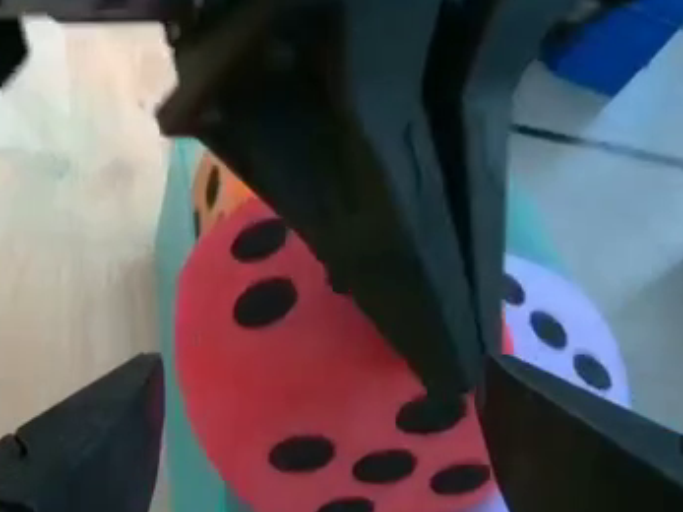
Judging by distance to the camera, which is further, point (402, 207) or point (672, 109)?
point (672, 109)

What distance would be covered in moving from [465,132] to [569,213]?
2.304 metres

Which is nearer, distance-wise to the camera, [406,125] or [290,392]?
[406,125]

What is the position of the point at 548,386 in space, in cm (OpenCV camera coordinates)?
(2.8, 1.8, 9.2)

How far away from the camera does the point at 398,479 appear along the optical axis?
0.169m

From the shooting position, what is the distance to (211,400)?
15.2 cm

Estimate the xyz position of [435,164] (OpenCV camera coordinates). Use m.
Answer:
(0.016, -0.016, 0.117)

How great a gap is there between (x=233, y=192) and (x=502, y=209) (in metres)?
0.110

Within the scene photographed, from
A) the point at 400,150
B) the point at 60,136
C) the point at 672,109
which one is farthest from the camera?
the point at 672,109

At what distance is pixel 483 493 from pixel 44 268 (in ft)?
0.633

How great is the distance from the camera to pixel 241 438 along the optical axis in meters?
0.152

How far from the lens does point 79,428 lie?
7.2 centimetres

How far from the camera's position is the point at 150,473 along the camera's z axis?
3.64 inches

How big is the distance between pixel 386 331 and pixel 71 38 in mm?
327

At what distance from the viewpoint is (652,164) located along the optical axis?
289.0cm

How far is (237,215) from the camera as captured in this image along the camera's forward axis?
18.9cm

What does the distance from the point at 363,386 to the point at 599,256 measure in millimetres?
2223

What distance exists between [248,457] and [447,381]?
5.8 centimetres

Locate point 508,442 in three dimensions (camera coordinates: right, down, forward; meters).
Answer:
(0.024, 0.027, 0.097)

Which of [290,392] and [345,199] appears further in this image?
[290,392]

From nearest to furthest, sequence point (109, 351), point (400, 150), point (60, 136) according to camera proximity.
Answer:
point (400, 150) < point (109, 351) < point (60, 136)

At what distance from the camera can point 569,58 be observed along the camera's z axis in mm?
2939

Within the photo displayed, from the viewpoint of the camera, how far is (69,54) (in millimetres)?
354
